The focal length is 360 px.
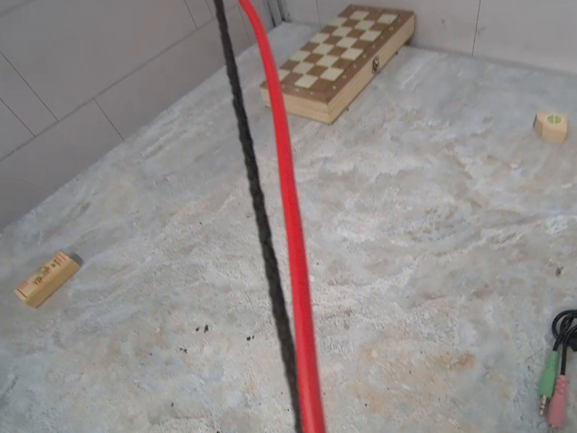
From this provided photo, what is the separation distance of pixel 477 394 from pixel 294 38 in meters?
0.63

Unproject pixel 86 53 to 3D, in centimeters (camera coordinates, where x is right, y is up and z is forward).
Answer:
(-28.6, 21.7, 60.2)

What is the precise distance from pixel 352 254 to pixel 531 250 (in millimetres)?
165

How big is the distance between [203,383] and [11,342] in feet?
0.76

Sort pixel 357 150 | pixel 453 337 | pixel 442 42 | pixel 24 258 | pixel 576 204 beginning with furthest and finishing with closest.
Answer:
pixel 442 42 → pixel 24 258 → pixel 357 150 → pixel 576 204 → pixel 453 337

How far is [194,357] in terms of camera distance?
1.076 ft

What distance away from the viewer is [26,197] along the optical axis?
0.60 metres

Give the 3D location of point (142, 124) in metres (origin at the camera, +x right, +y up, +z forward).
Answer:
(-0.245, 0.143, 0.683)

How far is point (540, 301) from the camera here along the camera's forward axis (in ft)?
0.88

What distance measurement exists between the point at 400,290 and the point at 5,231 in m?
0.52

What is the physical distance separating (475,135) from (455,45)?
8.71 inches

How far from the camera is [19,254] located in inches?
19.41

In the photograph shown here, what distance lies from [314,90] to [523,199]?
292mm

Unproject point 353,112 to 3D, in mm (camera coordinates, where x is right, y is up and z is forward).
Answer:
(91, 128, 502)

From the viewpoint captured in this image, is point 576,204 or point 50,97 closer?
point 576,204

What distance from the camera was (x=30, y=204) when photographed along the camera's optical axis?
0.60 meters

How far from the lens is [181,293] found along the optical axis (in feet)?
1.25

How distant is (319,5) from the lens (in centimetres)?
71.2

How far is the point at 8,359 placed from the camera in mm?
388

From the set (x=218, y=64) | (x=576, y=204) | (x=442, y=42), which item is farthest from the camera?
(x=218, y=64)

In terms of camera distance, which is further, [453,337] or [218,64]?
[218,64]

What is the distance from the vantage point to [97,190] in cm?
53.7

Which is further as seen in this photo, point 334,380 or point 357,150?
point 357,150
